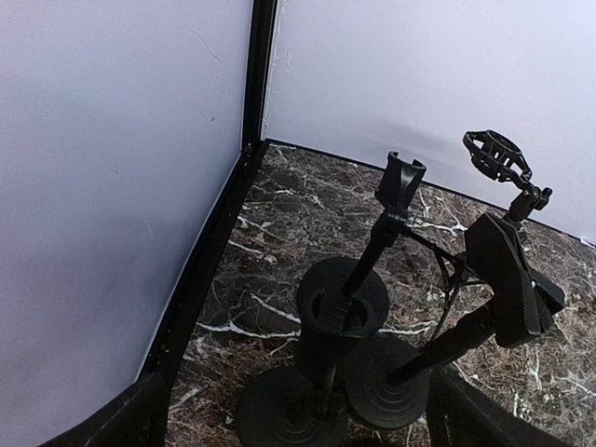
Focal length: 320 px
<question>how far away is the spot at pixel (466, 190) from the camera in this shot</question>
<answer>0.573 m.</answer>
<question>Along the viewing direction, how far away is the spot at pixel (52, 137)?</question>
<answer>0.135 m.</answer>
<question>Estimate, in the real 3D scene, the distance from the spot at pixel (485, 68) to the spot at pixel (466, 190).</question>
<answer>0.252 m.</answer>
<question>The spot at pixel (196, 217) vs the spot at pixel (368, 264): is the first one farther from the camera? Answer yes or no.</question>
<answer>Yes.</answer>
<question>If I'm looking through this camera, how far away is the spot at pixel (525, 33)?</question>
<answer>0.335 m.</answer>
<question>Is the spot at pixel (381, 33) less than 0.66 m from the camera? Answer yes or no.</question>
<answer>Yes.</answer>
<question>What's the distance to the spot at pixel (485, 68) from the camera position?</question>
<answer>0.399 m.</answer>
<question>Between the spot at pixel (368, 264) and the spot at pixel (381, 33), what's the distance?</question>
<answer>0.346 m.</answer>
